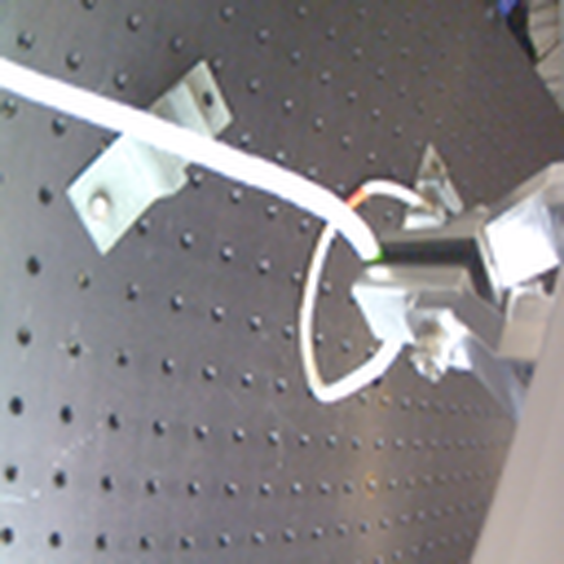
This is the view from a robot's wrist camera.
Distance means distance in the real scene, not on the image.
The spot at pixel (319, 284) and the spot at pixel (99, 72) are 16 centimetres apart.
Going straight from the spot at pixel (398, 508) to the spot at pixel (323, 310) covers 15 centimetres.
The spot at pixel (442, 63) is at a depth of 36 centimetres.
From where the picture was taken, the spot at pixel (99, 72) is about 20 centimetres away.
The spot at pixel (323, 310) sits 29 centimetres from the camera.
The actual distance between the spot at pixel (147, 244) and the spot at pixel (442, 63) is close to 28 centimetres.
